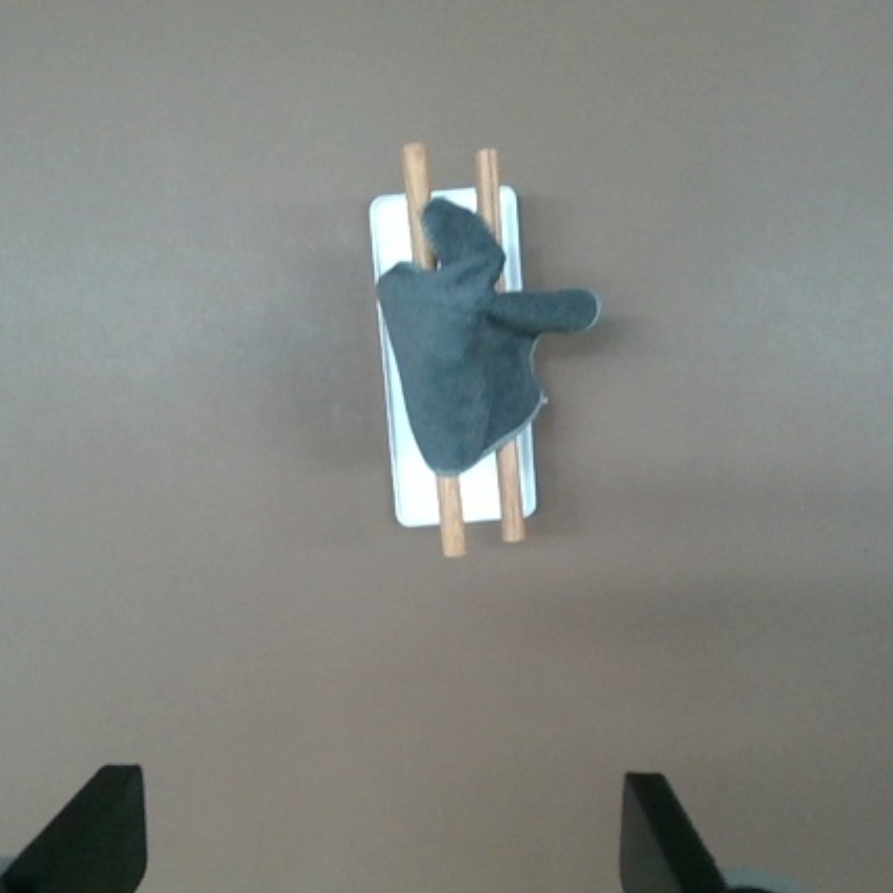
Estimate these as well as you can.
Looking at the image, how far left or right of the fingertips is the towel at pixel x=471, y=356, in centimeters?
right by 2.8
Up or down in my own frame, to aim at the towel at pixel x=471, y=356?
up
Forward gap along the gripper's pointing direction between gripper tips and the towel at pixel x=471, y=356, in centimeters? Leave out the unit.
27.9
